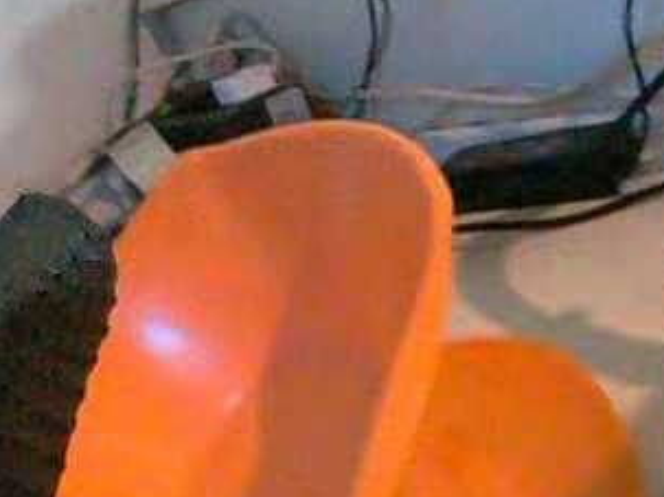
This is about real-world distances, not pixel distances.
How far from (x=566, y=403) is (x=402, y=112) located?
398 mm

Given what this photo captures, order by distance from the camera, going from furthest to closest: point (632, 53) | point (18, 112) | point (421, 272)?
point (18, 112)
point (632, 53)
point (421, 272)

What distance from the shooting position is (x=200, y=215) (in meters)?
0.328

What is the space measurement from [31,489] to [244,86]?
651mm

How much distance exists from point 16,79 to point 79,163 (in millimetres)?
96

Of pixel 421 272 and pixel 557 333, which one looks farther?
pixel 557 333

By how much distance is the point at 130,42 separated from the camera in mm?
873

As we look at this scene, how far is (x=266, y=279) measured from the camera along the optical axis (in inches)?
12.58

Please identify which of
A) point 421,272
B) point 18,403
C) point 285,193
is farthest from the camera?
point 285,193

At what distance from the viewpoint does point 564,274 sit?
466mm

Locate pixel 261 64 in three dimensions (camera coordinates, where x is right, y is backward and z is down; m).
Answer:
(-0.060, -0.731, -0.155)

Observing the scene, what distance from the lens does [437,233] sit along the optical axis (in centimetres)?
20.1

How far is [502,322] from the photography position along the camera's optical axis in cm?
44.5

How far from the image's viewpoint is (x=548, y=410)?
1.070 feet

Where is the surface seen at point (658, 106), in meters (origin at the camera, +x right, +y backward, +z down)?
(0.196, -0.520, -0.086)

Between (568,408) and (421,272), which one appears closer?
(421,272)

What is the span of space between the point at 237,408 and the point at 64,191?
556 millimetres

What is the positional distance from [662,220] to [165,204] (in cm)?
28.3

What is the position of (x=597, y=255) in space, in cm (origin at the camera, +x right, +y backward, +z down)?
(14.2, -47.0, 0.3)

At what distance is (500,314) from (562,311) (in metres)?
0.033

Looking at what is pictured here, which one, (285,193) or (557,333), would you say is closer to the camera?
(285,193)

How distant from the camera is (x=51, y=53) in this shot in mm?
823

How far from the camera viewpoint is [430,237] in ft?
0.670
